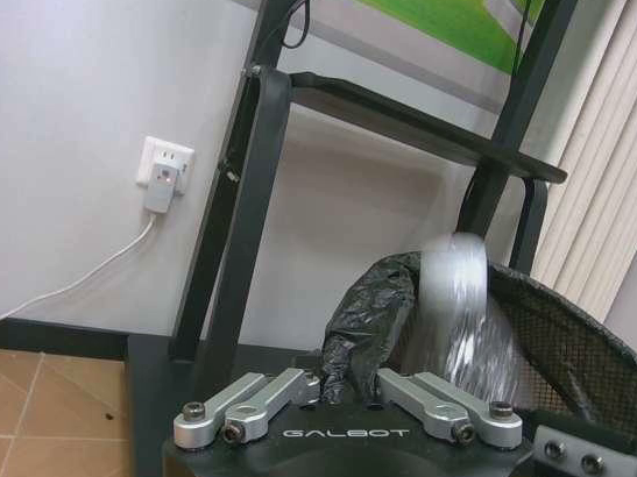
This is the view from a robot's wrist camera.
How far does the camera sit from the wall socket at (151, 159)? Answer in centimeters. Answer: I'd estimate 80.1 cm.
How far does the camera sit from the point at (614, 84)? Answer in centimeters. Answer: I'd estimate 93.7 cm.
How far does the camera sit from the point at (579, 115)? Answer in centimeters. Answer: I'd estimate 94.5 cm.
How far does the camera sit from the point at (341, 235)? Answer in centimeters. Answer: I'd estimate 98.4 cm.
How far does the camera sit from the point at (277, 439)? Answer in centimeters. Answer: I'd estimate 14.0 cm.
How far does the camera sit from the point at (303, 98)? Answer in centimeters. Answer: I'd estimate 69.6 cm.
